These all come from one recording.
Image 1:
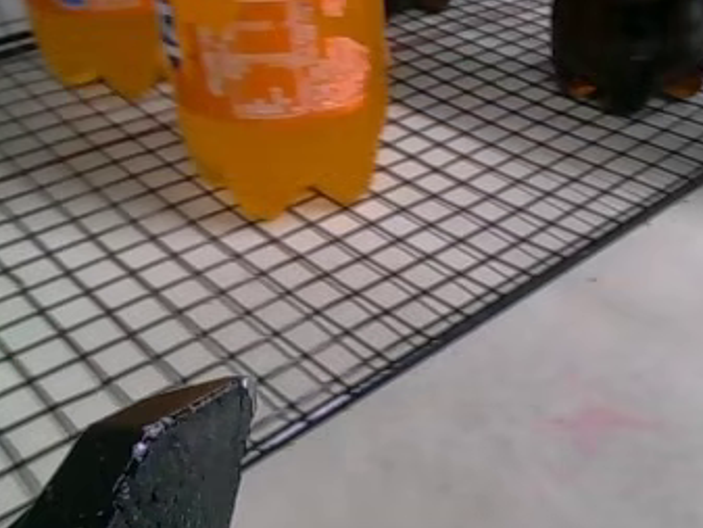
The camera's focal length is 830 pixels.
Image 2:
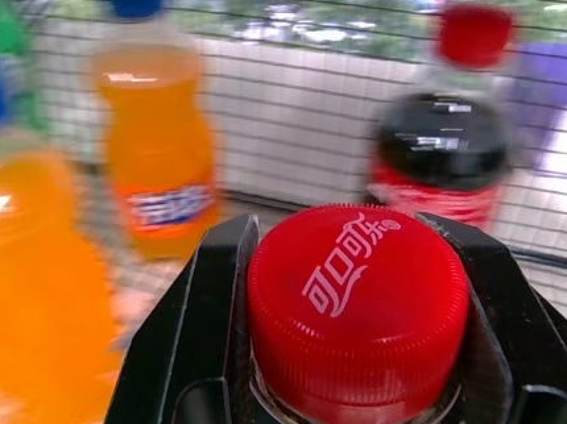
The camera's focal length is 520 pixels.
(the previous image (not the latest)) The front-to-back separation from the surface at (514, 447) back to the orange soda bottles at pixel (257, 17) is 46 millimetres.
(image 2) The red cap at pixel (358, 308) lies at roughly 67 millimetres from the camera.
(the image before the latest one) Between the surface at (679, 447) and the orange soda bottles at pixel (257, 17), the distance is 144 millimetres.
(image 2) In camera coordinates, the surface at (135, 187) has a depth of 290 millimetres.
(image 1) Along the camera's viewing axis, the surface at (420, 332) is 202 millimetres out.
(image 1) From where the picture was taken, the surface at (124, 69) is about 315 millimetres away.
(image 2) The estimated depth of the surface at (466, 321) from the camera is 71 millimetres.
